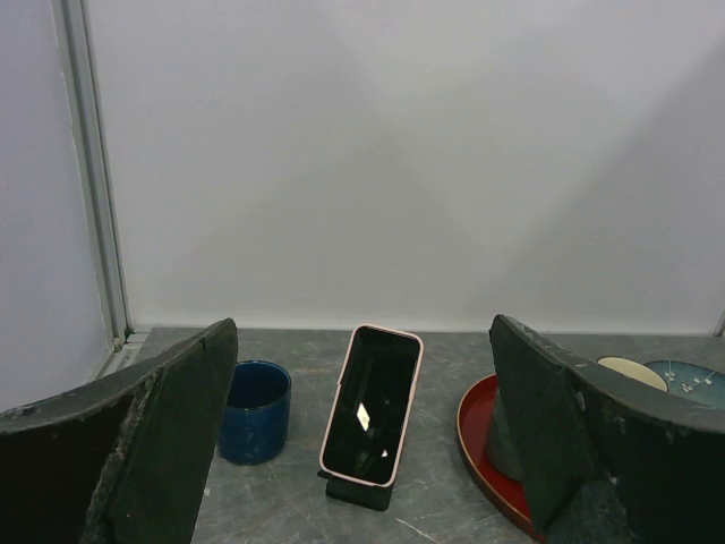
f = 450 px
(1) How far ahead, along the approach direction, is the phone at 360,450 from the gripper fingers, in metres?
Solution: 0.062 m in the pointing direction.
